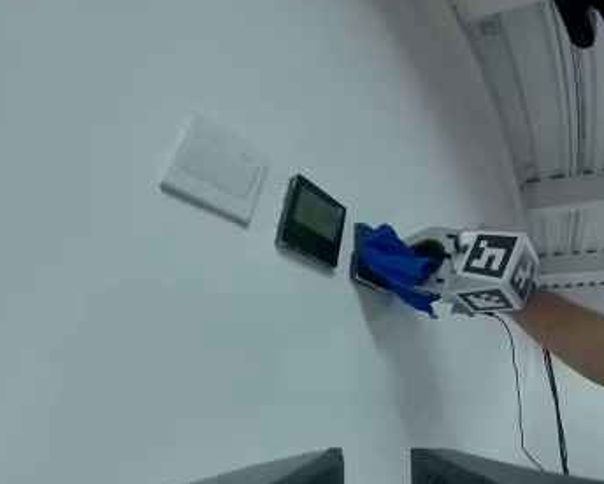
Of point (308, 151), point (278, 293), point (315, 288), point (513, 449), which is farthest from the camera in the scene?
point (513, 449)

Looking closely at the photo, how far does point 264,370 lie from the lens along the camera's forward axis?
0.806 ft

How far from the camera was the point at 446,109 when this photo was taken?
0.81 metres

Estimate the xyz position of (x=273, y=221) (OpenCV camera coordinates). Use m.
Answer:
(-0.031, -0.022, 0.299)

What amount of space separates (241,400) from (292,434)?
0.244ft

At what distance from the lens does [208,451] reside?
18.8 centimetres

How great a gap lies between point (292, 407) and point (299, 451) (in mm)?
54

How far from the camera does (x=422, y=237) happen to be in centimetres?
34.6

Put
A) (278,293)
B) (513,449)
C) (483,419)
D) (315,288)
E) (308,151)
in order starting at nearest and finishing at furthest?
(278,293) < (315,288) < (308,151) < (483,419) < (513,449)

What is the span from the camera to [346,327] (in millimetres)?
329

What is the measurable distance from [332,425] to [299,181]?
0.30 meters

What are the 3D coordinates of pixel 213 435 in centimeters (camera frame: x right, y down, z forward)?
(-8.9, 16.2, 19.6)

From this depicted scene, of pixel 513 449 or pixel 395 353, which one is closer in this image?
pixel 395 353

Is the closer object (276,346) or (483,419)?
(276,346)

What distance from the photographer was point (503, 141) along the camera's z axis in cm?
134.6

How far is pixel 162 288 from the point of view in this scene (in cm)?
21.4

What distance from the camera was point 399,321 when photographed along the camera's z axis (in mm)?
404

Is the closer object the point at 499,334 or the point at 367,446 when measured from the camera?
the point at 367,446

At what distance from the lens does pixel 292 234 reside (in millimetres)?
298

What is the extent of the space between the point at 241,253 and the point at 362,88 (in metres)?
0.39

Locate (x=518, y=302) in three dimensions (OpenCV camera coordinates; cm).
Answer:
(22.3, 5.2, 21.1)

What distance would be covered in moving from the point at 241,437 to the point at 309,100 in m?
0.42

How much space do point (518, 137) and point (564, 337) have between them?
2399 mm
